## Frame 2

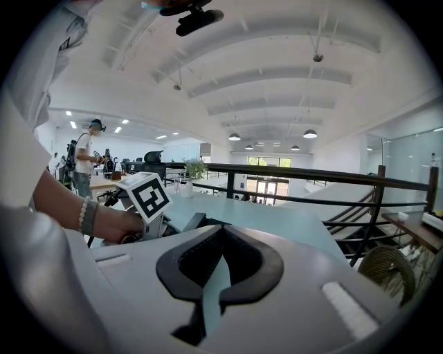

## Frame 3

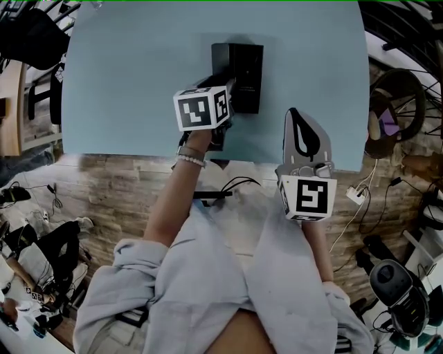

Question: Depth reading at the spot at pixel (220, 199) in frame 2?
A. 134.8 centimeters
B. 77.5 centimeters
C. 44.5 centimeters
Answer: B. 77.5 centimeters

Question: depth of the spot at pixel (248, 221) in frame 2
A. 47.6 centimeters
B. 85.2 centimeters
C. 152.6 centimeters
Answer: A. 47.6 centimeters

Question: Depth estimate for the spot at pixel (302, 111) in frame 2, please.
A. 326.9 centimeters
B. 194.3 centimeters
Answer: A. 326.9 centimeters

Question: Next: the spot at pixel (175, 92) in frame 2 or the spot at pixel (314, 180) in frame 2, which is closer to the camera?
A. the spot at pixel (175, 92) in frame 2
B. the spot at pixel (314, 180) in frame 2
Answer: B. the spot at pixel (314, 180) in frame 2

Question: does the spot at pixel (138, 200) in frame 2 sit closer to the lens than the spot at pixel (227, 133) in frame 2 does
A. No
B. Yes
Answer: B. Yes

